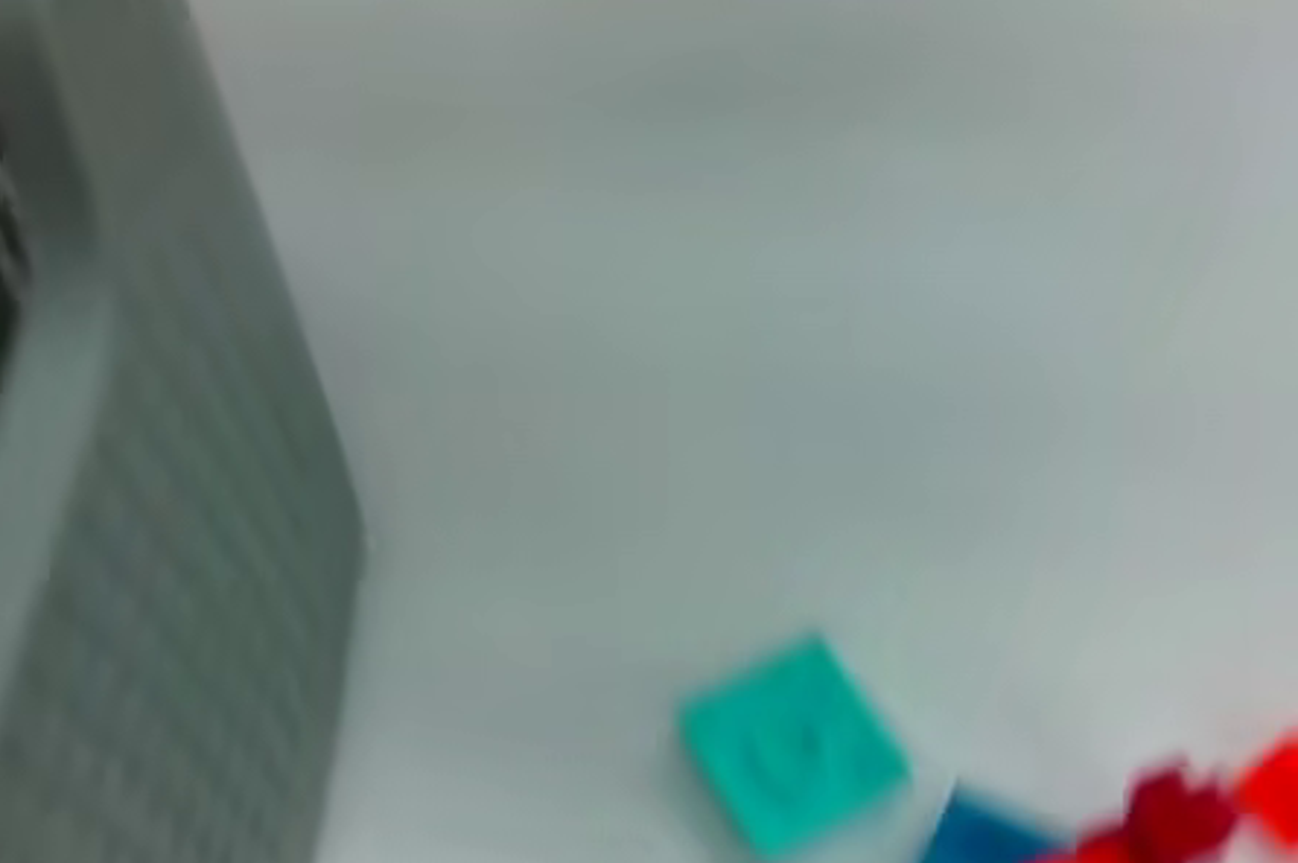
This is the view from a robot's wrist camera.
Q: how wide would u say the teal block at column 791, row 753 is
In millimeters, please.
A: 31
